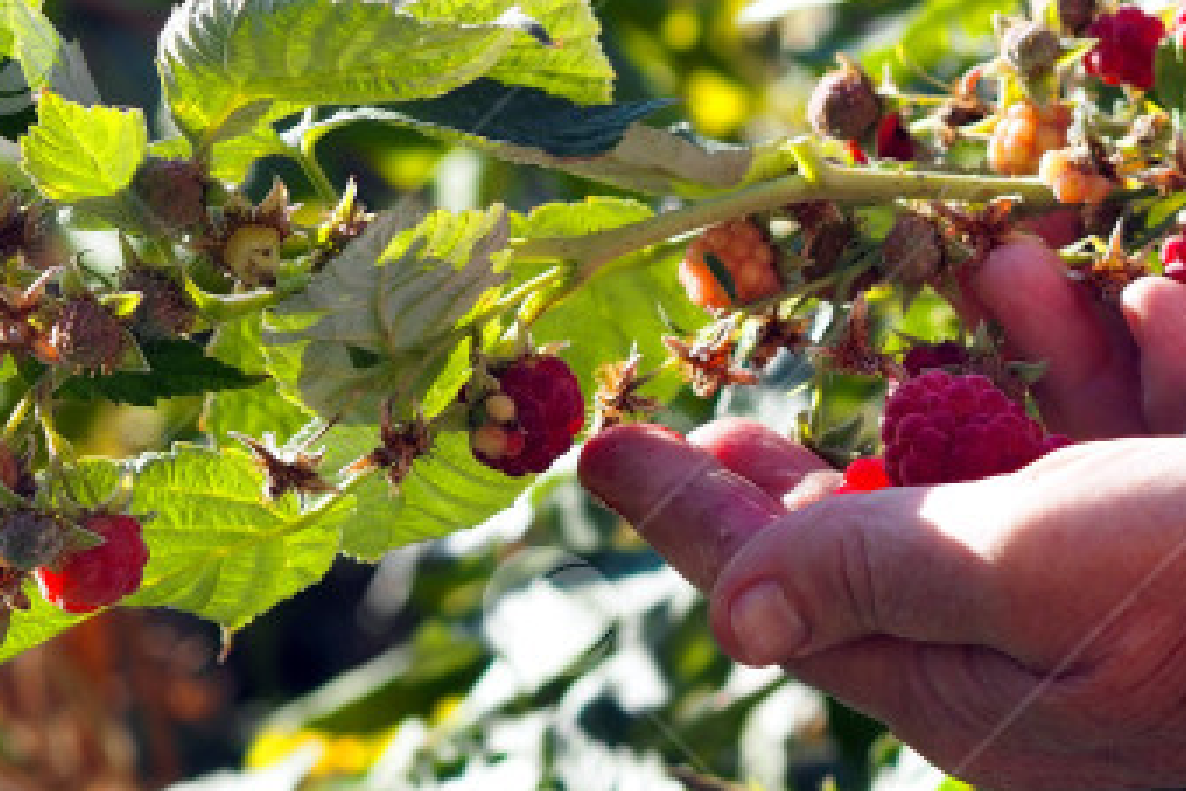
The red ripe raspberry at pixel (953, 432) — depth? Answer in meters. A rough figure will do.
roughly 0.52 meters
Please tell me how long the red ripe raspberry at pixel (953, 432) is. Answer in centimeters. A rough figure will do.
roughly 2 centimeters
